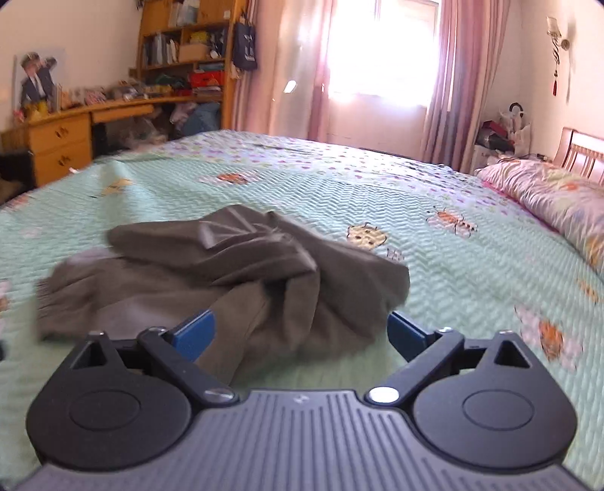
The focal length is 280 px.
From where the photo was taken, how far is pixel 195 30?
5.966 ft

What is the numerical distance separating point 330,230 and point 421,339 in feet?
1.295

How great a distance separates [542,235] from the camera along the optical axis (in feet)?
2.146

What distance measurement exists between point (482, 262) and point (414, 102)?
7.135 feet

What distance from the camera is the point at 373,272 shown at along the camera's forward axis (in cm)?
27.8

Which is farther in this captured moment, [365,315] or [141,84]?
[141,84]

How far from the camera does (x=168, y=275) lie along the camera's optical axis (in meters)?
0.277

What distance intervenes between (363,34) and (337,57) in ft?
1.132

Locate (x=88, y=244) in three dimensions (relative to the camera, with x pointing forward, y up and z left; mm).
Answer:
(352, 1, 340)

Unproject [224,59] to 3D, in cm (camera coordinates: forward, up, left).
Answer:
(186.0, 150.3, 63.7)

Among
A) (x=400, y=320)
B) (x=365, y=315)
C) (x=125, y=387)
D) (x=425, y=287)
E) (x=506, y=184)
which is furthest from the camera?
(x=506, y=184)

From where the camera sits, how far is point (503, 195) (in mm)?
1099

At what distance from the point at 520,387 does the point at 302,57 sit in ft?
8.395

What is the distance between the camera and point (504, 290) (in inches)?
14.68

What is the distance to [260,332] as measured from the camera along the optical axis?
9.30 inches

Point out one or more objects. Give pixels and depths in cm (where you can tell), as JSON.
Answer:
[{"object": "trousers", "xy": [226, 272], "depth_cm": 27.6}, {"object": "pillow", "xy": [554, 196]}]

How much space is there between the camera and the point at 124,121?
70.03 inches

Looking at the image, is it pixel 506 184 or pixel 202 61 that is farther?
pixel 202 61
